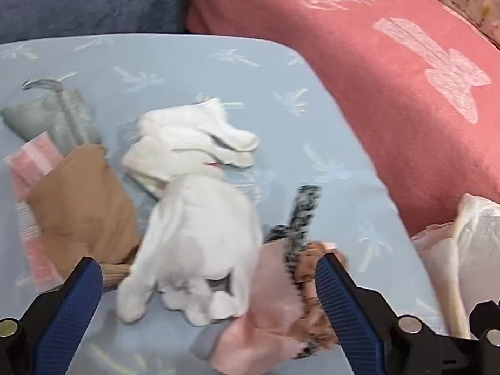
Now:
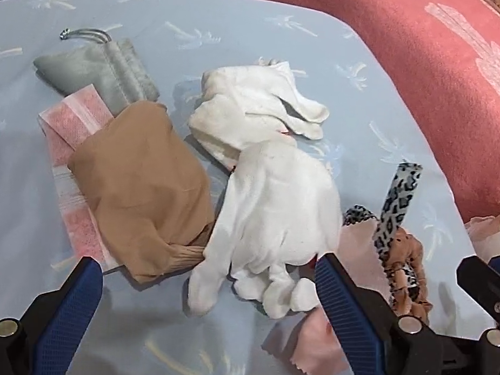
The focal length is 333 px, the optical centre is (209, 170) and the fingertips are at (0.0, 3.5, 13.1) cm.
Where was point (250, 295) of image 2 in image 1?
[175, 305]
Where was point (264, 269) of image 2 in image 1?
[181, 283]
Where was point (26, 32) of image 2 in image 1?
out of view
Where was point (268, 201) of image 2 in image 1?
[184, 225]
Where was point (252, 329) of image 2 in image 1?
[179, 334]
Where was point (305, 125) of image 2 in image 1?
[234, 154]
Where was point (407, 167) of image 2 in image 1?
[305, 190]
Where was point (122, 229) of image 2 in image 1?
[64, 252]
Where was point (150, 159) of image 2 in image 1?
[86, 194]
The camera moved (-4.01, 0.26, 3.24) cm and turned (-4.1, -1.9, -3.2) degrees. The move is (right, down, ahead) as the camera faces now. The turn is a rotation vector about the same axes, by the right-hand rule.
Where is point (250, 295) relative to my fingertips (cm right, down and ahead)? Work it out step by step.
In image 1: (175, 305)
Lens distortion: too large to triangulate
Estimated depth ≈ 16.9 cm
Right of the camera ≈ 2.2 cm
Down from the camera ≈ 6.7 cm
Offset = (right, down, depth) - fingertips = (2.2, 6.7, 16.9) - (0.0, 3.5, 13.1) = (2.2, 3.2, 3.8) cm
Would the fingertips close on that exact spot? no
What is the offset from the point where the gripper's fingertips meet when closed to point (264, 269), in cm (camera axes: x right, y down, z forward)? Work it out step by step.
In image 1: (181, 283)
Lens distortion: small
Corrected for the turn = (181, 283) rotated by (4.1, 1.9, 3.2) degrees = (187, 255)
Shift in x = 187 - 264 = -77 px
Pixels from centre = 187 - 209 = -22 px
Depth = (focal length * move right - pixels from centre * move ahead) / shift = (333 * (-4.01) - (-22) * 3.24) / (-77) = (-1335.33 - (-71.28)) / (-77) = -1264.05 / (-77) = 16.4 cm
Right of the camera ≈ 2.8 cm
Down from the camera ≈ 5.1 cm
Offset = (right, down, depth) - fingertips = (2.8, 5.1, 16.4) - (0.0, 3.5, 13.1) = (2.8, 1.6, 3.3) cm
Would the fingertips close on that exact spot? no
